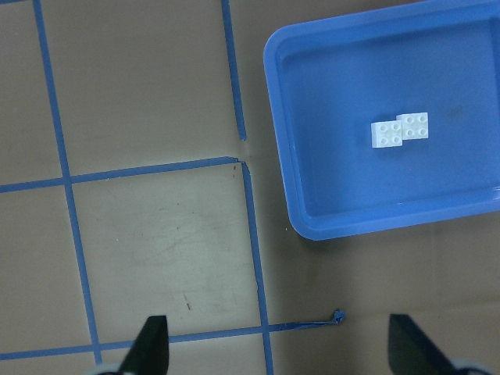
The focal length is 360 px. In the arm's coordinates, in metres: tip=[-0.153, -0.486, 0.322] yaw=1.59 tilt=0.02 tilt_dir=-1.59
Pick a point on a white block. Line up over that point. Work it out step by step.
White block: pixel (387, 132)
Spot straight below the gripper: (266, 206)
Offset right in the image ≈ 0.153 m
Offset up in the image ≈ 0.095 m
Image right, in the arm's axes = (cos(yaw), sin(yaw)) = (cos(1.59), sin(1.59)) = (-0.019, 1.000)
Image up, in the arm's axes = (-sin(yaw), cos(yaw)) = (-1.000, -0.019)
Move = offset right × image right + offset up × image up = 0.153 × (-0.019, 1.000) + 0.095 × (-1.000, -0.019) = (-0.098, 0.151) m
Goal = tip + move = (-0.153, -0.486) + (-0.098, 0.151) = (-0.251, -0.335) m
Length of the move = √((-0.098)² + 0.151²) = 0.180 m
Lined up before moving (within 0.02 m)? 0.180 ≥ 0.02, so no
